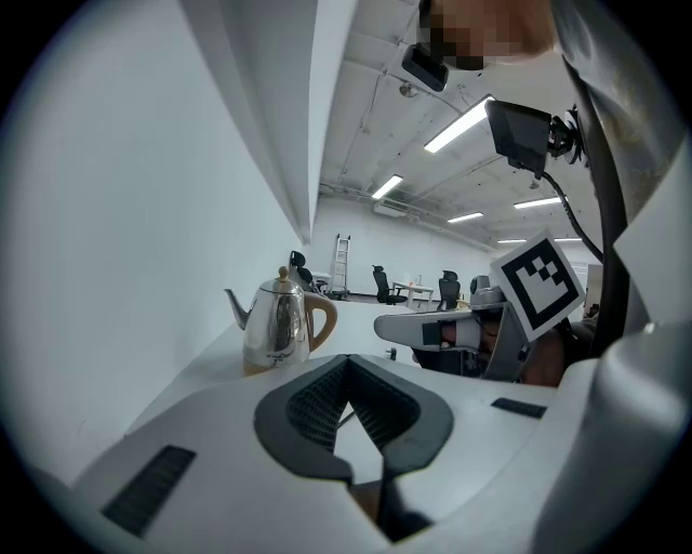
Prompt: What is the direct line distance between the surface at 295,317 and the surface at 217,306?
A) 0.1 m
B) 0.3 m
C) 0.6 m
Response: B) 0.3 m

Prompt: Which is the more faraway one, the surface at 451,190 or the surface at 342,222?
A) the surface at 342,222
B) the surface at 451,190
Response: A) the surface at 342,222

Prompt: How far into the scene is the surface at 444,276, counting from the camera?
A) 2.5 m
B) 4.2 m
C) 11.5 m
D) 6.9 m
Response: A) 2.5 m

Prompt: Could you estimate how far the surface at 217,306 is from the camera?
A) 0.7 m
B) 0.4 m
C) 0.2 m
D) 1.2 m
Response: B) 0.4 m

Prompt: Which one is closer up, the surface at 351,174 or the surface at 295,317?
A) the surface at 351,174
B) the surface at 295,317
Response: B) the surface at 295,317

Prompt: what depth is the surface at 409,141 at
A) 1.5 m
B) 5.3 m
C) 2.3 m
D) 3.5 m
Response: C) 2.3 m

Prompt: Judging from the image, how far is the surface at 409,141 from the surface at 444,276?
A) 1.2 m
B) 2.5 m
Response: B) 2.5 m

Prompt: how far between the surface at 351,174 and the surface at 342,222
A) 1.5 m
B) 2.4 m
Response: A) 1.5 m

